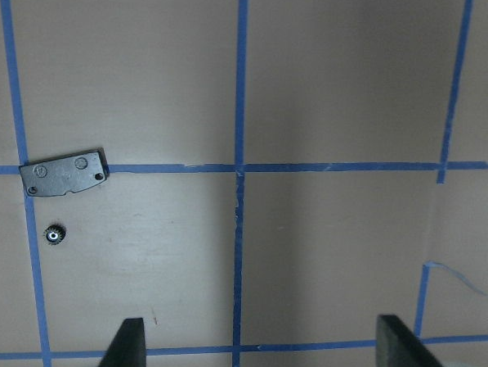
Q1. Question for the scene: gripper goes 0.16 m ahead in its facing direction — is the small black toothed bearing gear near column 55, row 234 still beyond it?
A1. yes

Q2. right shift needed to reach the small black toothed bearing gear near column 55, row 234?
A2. no

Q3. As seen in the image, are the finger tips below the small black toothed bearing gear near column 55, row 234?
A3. yes

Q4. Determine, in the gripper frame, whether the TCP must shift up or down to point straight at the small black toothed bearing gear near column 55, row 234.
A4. down

